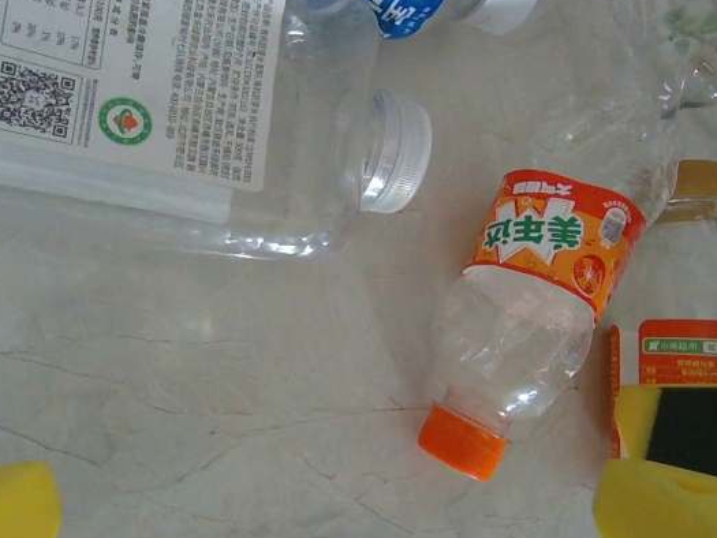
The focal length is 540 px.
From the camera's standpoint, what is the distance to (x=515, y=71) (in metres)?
0.255

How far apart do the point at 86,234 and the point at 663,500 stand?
16.6 centimetres

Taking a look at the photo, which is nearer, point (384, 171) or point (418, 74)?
point (384, 171)

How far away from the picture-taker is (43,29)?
0.123 meters

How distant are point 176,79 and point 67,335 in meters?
0.088

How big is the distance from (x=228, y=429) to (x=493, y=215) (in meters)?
0.127

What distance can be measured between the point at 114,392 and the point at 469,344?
0.124m

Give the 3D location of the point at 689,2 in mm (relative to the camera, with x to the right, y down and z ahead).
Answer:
(151, -122, 259)

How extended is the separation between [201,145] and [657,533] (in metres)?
0.125

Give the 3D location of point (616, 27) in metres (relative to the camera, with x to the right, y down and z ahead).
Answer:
(0.132, -0.124, 0.287)

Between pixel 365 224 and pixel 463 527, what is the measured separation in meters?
0.134

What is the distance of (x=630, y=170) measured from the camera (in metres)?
0.205

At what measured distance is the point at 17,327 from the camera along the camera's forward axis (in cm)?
15.8

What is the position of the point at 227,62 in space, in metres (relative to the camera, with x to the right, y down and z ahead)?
(-0.035, -0.055, 0.143)

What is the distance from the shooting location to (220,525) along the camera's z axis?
181 mm

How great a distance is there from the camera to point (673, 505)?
0.249 feet

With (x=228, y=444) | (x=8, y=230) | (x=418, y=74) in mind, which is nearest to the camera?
(x=8, y=230)

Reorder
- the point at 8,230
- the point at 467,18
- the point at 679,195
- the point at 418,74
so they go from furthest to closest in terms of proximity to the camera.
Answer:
the point at 679,195 > the point at 418,74 > the point at 467,18 > the point at 8,230

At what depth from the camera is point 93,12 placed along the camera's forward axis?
5.03 inches

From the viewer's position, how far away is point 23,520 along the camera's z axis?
7.9 cm

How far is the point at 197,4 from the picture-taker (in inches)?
5.49

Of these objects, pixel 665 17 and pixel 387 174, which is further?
pixel 665 17

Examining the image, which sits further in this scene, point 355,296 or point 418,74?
point 418,74
